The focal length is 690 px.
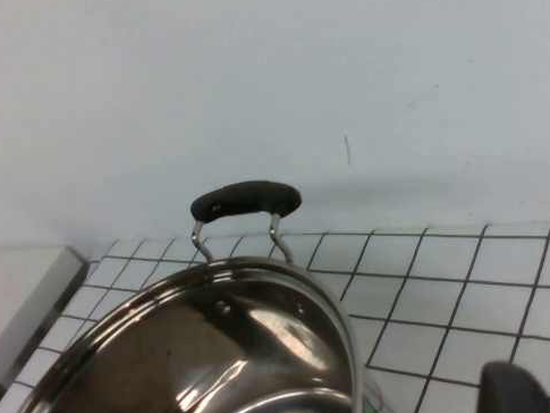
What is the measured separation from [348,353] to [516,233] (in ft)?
0.72

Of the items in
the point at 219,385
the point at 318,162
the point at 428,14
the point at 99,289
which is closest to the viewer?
the point at 428,14

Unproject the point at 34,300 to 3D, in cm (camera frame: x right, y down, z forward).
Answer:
(-26.5, 10.4, 76.9)

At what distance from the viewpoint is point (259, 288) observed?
1.326 ft

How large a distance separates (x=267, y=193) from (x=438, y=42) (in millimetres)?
131

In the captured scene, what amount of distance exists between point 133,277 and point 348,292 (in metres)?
0.25

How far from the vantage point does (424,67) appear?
0.42 metres

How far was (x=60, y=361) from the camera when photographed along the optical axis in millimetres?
415

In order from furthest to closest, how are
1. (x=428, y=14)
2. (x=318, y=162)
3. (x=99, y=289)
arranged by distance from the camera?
(x=99, y=289) > (x=318, y=162) > (x=428, y=14)

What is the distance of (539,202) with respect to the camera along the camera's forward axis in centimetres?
47.2

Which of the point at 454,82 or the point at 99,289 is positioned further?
the point at 99,289

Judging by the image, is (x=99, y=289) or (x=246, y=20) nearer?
(x=246, y=20)

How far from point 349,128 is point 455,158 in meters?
0.07

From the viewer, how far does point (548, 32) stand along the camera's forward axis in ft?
1.19

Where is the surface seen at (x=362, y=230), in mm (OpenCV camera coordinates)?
(73, 20, 569)

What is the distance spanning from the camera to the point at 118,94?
1.800ft

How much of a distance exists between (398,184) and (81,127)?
28.0 centimetres

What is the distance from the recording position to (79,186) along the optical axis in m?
0.68

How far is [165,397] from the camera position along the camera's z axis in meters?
0.44

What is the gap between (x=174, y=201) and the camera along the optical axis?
0.64m

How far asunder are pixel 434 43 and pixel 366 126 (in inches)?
3.56

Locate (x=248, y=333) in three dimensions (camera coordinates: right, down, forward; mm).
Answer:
(-16, 79, 430)
